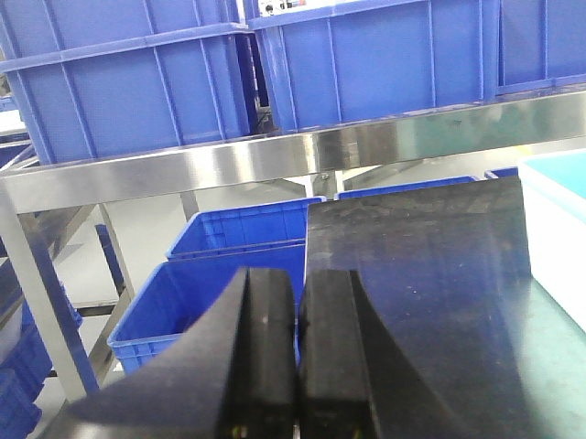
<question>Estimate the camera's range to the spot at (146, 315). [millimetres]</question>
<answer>967</answer>
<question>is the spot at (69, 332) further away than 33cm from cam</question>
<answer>Yep.</answer>
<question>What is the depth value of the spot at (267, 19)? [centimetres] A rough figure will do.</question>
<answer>61</answer>
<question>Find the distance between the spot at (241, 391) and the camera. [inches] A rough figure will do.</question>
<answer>3</answer>
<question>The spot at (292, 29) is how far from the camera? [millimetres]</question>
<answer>626</answer>
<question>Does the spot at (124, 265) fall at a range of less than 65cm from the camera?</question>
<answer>Nope.</answer>
